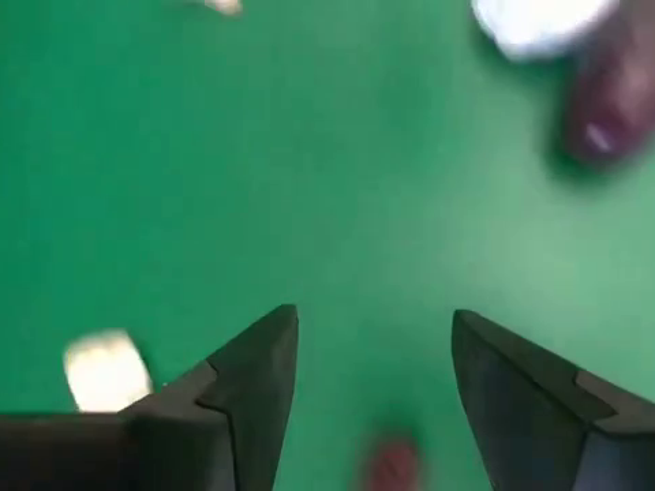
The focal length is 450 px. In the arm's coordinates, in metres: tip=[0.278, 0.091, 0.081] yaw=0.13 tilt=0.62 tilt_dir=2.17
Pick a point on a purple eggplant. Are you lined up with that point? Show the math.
Purple eggplant: at (640, 68)
Spot straight below the gripper: (424, 327)
Error right in the picture ≈ 0.078 m
Error up in the picture ≈ 0.083 m
Picture right, in the arm's axes = (cos(yaw), sin(yaw)) = (cos(0.13), sin(0.13)) = (0.992, 0.130)
Picture up, in the arm's axes = (-sin(yaw), cos(yaw)) = (-0.130, 0.992)
Move = error right × picture right + error up × picture up = 0.078 × (0.992, 0.130) + 0.083 × (-0.130, 0.992) = (0.067, 0.092) m
Goal = tip + move = (0.278, 0.091) + (0.067, 0.092) = (0.345, 0.183) m
Length of the move = √(0.067² + 0.092²) = 0.114 m
Lined up (within 0.02 m)? 0.114 ≥ 0.02, so no
